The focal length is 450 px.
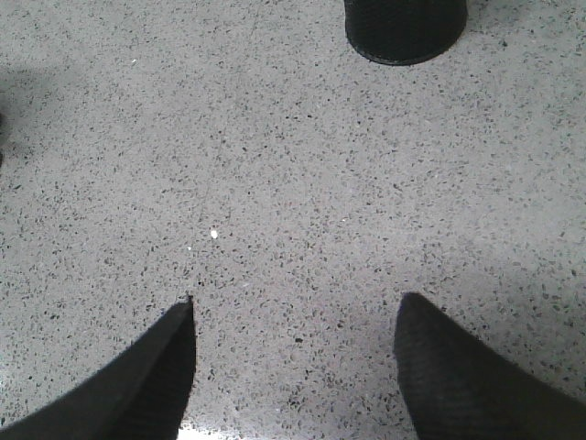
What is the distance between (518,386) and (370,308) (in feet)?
0.582

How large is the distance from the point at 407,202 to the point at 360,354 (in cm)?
9.2

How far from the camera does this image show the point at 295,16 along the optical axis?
344 mm

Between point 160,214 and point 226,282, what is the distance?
70 millimetres

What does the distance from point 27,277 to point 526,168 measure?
0.322m

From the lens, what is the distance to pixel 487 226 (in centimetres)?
25.1

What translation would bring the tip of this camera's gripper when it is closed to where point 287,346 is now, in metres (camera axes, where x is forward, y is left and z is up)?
(0.132, 0.006, -0.044)

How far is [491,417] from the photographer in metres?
0.065

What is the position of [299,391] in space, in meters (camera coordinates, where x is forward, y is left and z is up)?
(0.239, -0.002, -0.096)

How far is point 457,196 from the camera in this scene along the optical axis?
0.858 feet

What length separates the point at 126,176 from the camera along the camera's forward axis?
0.319 meters

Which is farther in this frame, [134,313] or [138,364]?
[134,313]

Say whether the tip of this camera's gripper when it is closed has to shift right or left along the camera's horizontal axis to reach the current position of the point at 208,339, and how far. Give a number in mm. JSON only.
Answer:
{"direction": "left", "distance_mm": 52}

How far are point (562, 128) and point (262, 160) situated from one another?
0.182 meters

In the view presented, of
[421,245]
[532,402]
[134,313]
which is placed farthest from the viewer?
[134,313]

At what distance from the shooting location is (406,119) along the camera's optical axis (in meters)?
0.288

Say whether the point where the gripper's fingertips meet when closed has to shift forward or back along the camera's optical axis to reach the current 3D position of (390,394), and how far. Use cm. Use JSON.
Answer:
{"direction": "forward", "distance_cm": 11.2}

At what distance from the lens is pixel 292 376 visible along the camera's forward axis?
242 millimetres

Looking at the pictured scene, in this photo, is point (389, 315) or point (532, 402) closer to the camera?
point (532, 402)

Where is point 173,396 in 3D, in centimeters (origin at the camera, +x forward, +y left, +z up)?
(9.4, 2.6, -3.9)

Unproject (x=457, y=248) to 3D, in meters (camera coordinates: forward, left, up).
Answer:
(0.250, -0.089, -0.021)

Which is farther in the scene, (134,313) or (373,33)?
(373,33)

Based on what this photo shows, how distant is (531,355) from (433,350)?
0.540 ft

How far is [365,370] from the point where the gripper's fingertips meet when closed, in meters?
0.134

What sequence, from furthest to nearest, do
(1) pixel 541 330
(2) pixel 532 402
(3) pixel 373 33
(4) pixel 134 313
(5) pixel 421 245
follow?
(3) pixel 373 33
(4) pixel 134 313
(5) pixel 421 245
(1) pixel 541 330
(2) pixel 532 402

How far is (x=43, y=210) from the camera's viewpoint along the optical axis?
0.323 meters

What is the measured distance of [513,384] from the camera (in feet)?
0.239
